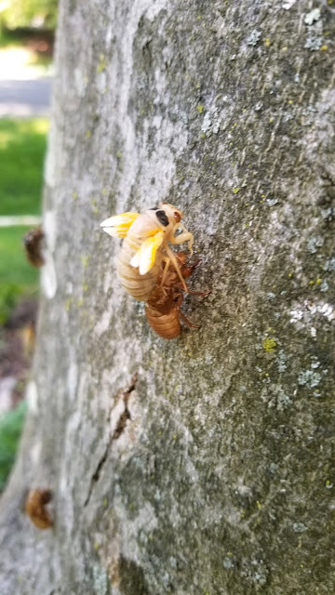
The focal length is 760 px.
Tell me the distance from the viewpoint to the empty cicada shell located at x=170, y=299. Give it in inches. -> 7.4 in
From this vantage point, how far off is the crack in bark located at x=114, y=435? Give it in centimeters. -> 21.8 cm
